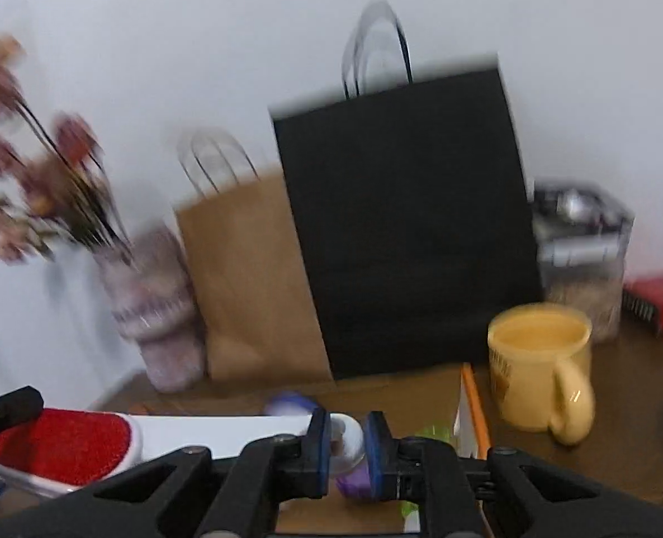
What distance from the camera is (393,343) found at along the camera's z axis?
1.501 ft

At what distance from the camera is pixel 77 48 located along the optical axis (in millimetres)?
580

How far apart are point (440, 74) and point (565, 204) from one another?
0.623ft

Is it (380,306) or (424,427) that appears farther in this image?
(380,306)

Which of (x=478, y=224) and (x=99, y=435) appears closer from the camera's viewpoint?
(x=99, y=435)

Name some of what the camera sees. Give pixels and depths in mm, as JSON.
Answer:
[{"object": "table", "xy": [640, 456], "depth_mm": 230}, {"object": "brush", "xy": [81, 445], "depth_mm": 152}, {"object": "open cardboard box", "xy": [472, 417], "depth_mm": 257}, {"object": "yellow mug", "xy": [539, 367], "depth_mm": 288}]

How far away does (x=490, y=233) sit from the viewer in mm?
396

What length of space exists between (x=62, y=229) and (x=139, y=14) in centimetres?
36.8

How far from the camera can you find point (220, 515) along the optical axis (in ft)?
0.19

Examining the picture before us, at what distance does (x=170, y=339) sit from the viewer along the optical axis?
22.74 inches

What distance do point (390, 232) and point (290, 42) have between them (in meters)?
0.30

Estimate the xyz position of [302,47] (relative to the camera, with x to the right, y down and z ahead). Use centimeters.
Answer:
(-4.0, -29.6, 49.7)

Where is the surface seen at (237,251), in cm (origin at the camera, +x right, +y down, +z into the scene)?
(-12.4, -2.4, 53.9)

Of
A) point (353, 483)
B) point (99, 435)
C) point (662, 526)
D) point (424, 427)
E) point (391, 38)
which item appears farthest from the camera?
point (391, 38)

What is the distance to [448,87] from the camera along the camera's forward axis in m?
0.37

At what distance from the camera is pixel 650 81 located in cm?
37.8

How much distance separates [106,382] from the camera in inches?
31.66

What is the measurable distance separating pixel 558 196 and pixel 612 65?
21.2 cm
